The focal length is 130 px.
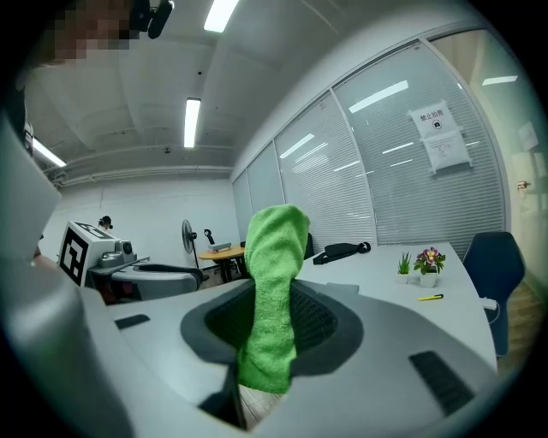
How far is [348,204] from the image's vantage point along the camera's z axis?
3.573 ft

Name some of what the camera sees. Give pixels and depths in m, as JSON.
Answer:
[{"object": "cloth", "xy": [276, 256], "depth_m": 0.103}]

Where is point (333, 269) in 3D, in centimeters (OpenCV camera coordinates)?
(36.3, 32.6, 70.7)

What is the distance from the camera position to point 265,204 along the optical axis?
2.244 metres

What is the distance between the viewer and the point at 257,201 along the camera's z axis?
2.472 metres

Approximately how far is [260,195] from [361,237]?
1776mm

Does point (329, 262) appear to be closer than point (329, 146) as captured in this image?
Yes

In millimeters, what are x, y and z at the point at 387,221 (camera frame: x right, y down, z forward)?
(910, 40, 834)

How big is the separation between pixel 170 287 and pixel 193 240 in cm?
299.1

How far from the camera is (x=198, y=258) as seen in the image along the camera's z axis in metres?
3.074

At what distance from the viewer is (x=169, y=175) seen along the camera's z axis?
291.5 centimetres

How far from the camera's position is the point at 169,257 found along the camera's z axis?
266.3 centimetres

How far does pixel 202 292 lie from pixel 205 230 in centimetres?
306.9

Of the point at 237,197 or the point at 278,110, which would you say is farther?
the point at 237,197

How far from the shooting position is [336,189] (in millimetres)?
1174

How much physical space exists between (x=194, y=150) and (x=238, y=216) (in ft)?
7.522

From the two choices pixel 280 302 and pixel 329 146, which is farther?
pixel 329 146

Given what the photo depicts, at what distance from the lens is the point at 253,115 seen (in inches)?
88.87
